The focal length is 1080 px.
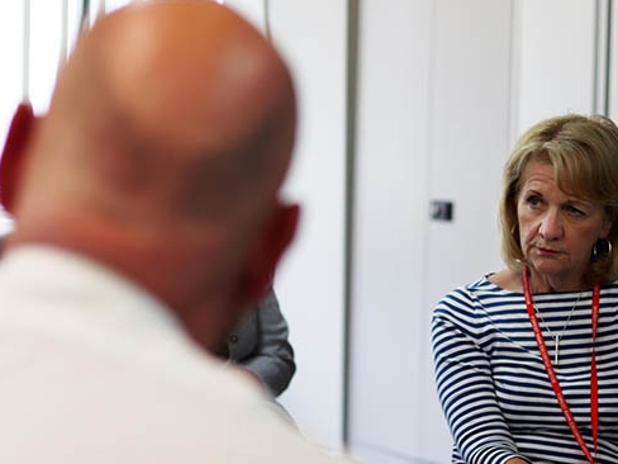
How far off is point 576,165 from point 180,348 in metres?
1.79

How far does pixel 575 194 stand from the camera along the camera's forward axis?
214cm

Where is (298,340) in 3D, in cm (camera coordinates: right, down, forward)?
(-5, 51, 507)

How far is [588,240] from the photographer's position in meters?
2.18

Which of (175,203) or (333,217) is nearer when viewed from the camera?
(175,203)

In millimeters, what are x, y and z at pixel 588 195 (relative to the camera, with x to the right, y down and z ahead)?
(557, -72, 2139)

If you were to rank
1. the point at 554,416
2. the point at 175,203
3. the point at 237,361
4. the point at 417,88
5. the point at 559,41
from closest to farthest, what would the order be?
the point at 175,203
the point at 554,416
the point at 237,361
the point at 559,41
the point at 417,88

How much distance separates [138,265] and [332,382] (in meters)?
4.54

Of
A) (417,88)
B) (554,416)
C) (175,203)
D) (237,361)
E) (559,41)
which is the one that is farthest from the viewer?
(417,88)

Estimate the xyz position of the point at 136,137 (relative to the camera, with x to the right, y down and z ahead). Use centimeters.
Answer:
(-7, -4, 42)

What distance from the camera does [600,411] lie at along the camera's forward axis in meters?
2.04

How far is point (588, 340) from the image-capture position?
82.6 inches

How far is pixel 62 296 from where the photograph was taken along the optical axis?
1.42ft

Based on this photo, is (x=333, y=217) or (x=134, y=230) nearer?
(x=134, y=230)

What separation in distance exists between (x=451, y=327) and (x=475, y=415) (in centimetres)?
18

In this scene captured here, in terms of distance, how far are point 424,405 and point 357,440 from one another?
1.62 feet

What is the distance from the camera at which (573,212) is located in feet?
7.15

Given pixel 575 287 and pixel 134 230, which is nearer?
pixel 134 230

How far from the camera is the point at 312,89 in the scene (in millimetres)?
4957

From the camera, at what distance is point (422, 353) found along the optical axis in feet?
15.0

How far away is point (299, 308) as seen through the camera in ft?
16.6

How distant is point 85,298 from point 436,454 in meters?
4.26

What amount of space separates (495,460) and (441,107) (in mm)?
2653
